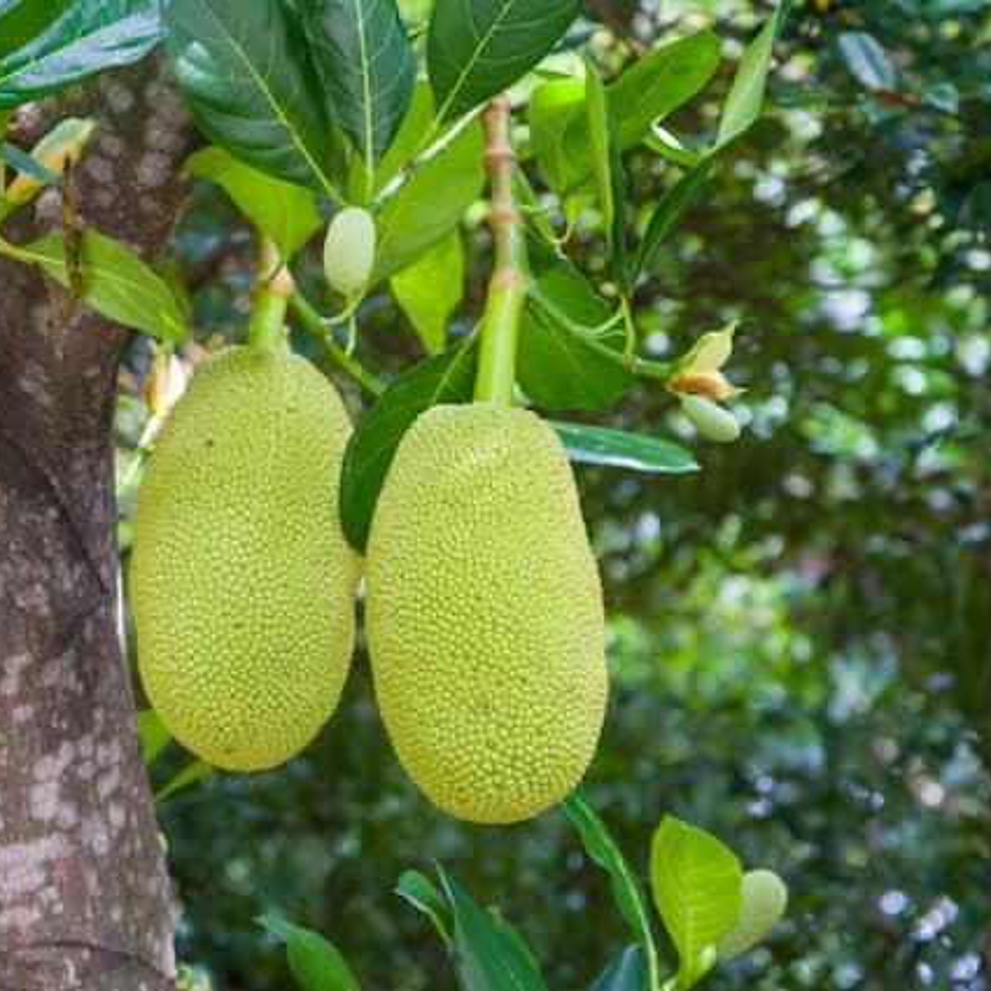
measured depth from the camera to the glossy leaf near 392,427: 2.6m.
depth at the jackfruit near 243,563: 2.4m.
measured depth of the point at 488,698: 2.3m.
